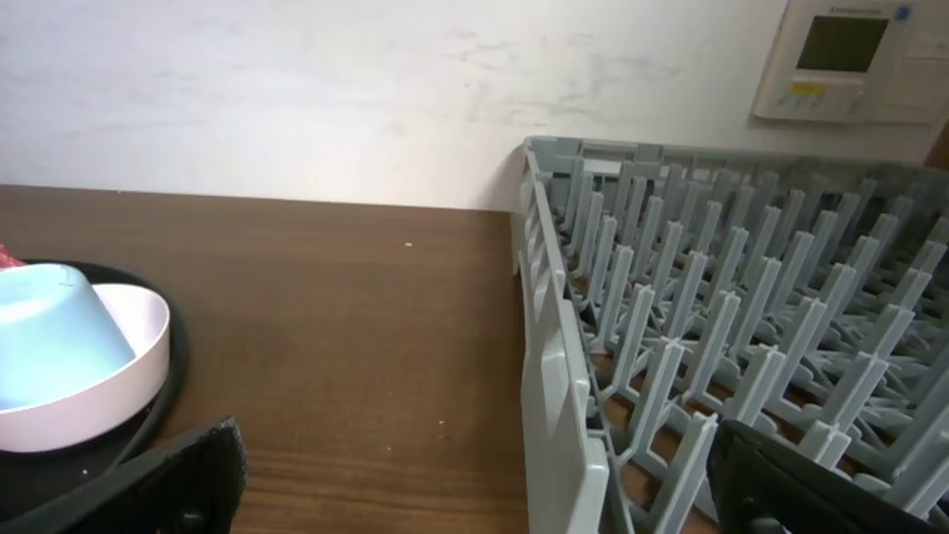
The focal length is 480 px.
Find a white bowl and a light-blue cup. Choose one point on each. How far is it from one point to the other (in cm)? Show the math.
White bowl: pixel (40, 427), depth ~ 25.8 cm
Light-blue cup: pixel (64, 346), depth ~ 26.5 cm
Gap in the image plane ~ 4.4 cm
Depth gap = 26.5 - 25.8 = 0.7 cm
Straight-line distance = sqrt(gap in the image plane**2 + depth gap**2) = sqrt(4.4**2 + 0.7**2) = 4.5 cm
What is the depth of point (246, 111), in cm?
56.5
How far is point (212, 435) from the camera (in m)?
0.085
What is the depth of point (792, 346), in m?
0.303
